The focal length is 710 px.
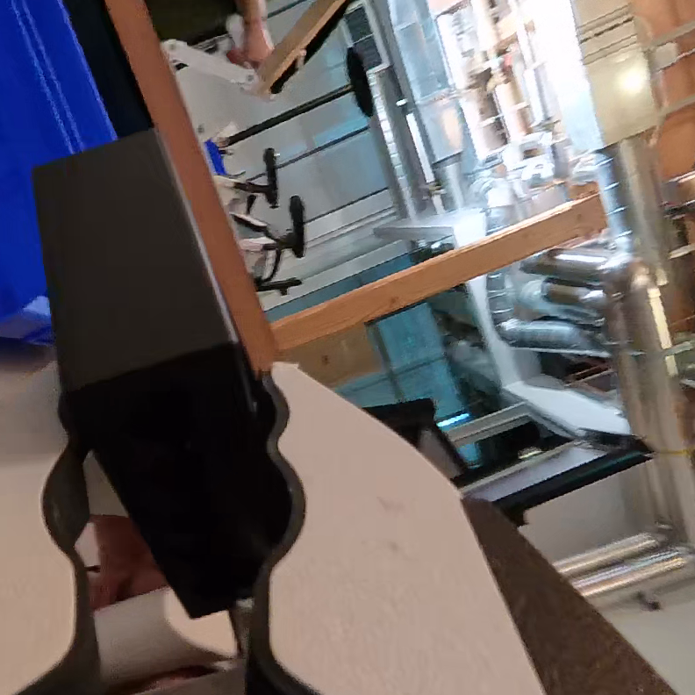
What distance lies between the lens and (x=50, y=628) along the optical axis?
0.216 ft

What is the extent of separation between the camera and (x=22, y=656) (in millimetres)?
62

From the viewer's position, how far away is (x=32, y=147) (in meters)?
0.30

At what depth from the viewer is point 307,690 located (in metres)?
0.07

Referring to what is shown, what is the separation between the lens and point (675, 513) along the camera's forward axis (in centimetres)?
410.3

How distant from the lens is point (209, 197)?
0.66 metres

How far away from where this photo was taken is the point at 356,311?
4.22 meters
